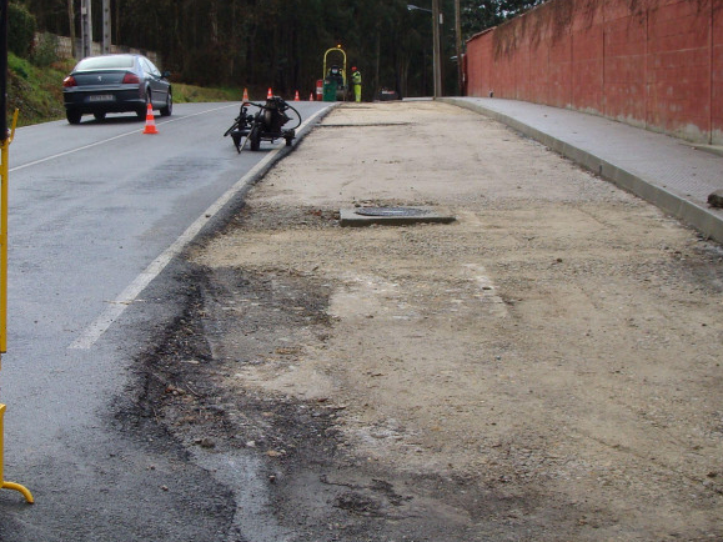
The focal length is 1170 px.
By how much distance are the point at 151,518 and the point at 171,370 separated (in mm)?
2085

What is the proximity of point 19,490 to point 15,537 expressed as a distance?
355 millimetres

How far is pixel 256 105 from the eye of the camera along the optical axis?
771 inches

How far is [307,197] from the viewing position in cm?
1327

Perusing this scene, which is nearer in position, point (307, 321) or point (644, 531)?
point (644, 531)

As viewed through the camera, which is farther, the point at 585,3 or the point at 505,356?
the point at 585,3

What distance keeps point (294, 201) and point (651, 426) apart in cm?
791

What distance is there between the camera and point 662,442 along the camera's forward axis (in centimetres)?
527

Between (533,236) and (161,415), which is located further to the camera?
(533,236)

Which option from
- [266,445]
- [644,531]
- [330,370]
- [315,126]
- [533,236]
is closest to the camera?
[644,531]

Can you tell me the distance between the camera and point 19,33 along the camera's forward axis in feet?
125

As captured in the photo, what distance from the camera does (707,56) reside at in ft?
56.0

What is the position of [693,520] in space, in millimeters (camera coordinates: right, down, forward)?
(1213, 912, 4402)

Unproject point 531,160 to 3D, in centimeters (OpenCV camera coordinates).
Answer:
(250, -163, 1749)

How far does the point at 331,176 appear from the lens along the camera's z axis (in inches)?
604

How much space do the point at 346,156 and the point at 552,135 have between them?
3929mm

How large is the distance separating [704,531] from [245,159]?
14219mm

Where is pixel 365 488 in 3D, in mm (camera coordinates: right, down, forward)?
(13, 859, 4643)

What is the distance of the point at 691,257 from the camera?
31.2 feet

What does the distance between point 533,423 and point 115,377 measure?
214cm

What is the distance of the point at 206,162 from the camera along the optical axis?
17220 millimetres

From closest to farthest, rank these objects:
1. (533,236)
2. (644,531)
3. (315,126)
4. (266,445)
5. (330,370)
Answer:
(644,531) < (266,445) < (330,370) < (533,236) < (315,126)

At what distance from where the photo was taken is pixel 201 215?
11.9 metres
